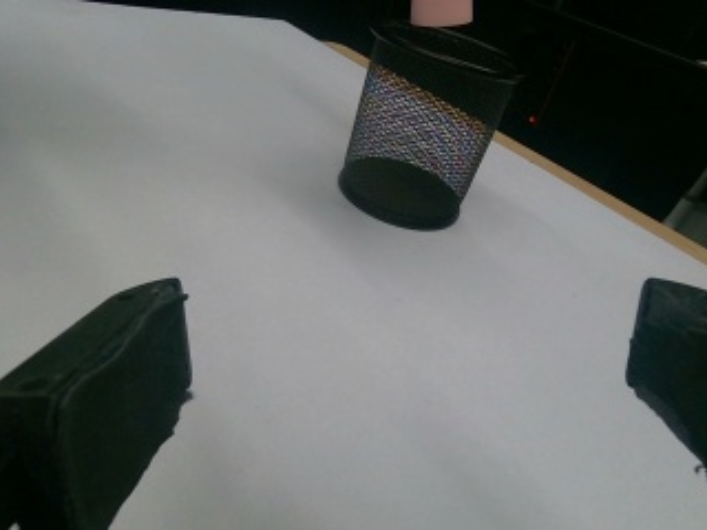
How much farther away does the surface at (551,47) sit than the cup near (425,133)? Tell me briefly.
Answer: 149.3 centimeters behind.
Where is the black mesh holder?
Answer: The black mesh holder is on the white surface, near its edge.
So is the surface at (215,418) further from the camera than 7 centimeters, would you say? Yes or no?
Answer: Yes
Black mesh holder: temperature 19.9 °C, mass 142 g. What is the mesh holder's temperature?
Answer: The mesh holder's temperature is 19.9 °C.
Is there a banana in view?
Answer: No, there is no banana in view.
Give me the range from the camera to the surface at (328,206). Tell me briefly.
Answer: 28.7 centimeters from the camera.
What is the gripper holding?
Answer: Nothing
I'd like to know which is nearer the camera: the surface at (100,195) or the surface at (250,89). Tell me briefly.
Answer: I'd say the surface at (100,195).
